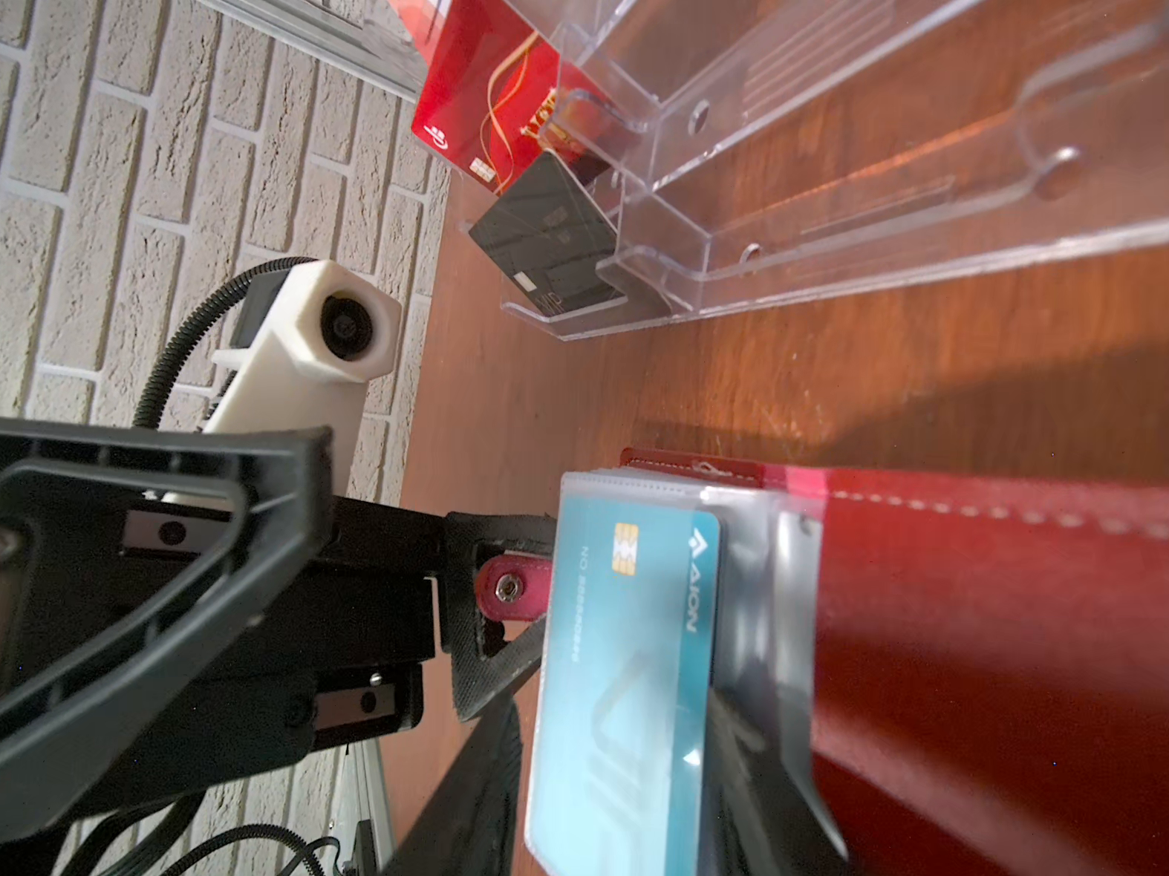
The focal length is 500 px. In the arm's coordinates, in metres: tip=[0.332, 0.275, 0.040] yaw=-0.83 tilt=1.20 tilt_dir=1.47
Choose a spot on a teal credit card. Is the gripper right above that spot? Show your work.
Teal credit card: at (619, 744)
Going straight down, the gripper lands at: (664, 712)
Offset right in the picture ≈ -0.013 m
Offset up in the picture ≈ -0.007 m
Picture right, in the arm's axes = (cos(yaw), sin(yaw)) = (cos(-0.83), sin(-0.83)) = (0.675, -0.738)
Picture up, in the arm's axes = (-sin(yaw), cos(yaw)) = (0.738, 0.675)
Move = offset right · picture right + offset up · picture up = -0.013 · (0.675, -0.738) + (-0.007) · (0.738, 0.675) = (-0.014, 0.005) m
New position = tip + move = (0.332, 0.275) + (-0.014, 0.005) = (0.318, 0.280) m
Distance to move = √((-0.014)² + 0.005²) = 0.015 m
Lined up (within 0.02 m)? 0.015 < 0.02, so yes
